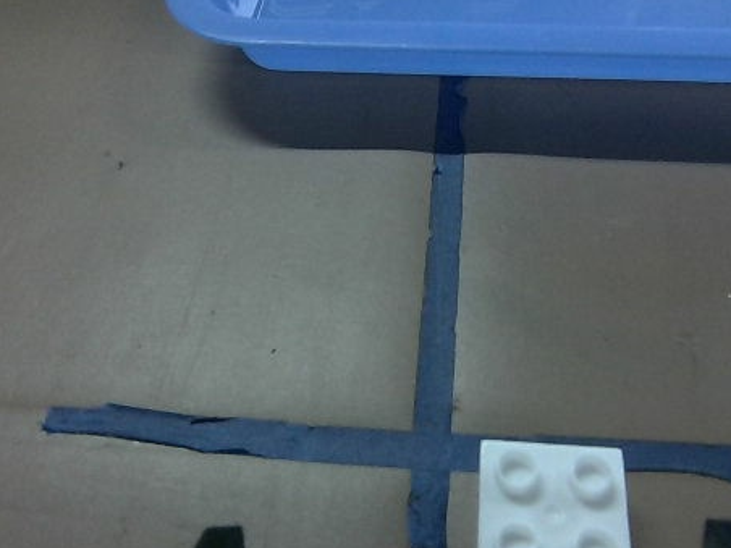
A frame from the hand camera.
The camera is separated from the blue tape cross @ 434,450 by 193 mm.
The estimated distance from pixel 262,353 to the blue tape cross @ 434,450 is 56 mm.
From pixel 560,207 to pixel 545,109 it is 45 mm.
